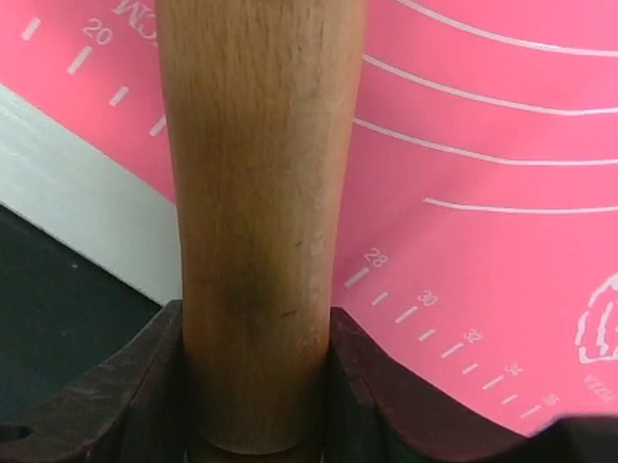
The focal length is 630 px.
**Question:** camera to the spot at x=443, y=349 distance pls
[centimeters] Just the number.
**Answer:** 16.7

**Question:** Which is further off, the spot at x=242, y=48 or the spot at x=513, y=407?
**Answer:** spot at x=513, y=407

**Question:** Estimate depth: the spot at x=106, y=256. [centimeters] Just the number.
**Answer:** 14.0

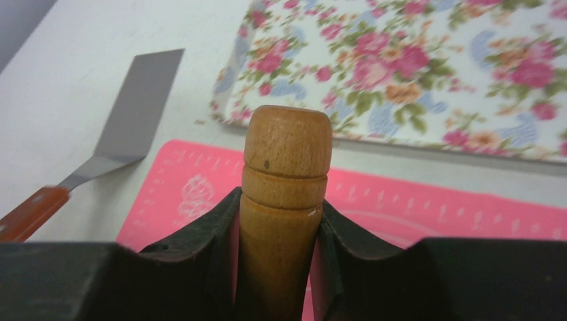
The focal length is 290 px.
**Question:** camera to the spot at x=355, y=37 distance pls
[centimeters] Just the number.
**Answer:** 25.7

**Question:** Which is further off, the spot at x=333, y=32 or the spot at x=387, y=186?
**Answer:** spot at x=333, y=32

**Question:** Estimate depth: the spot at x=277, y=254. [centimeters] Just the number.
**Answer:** 9.3

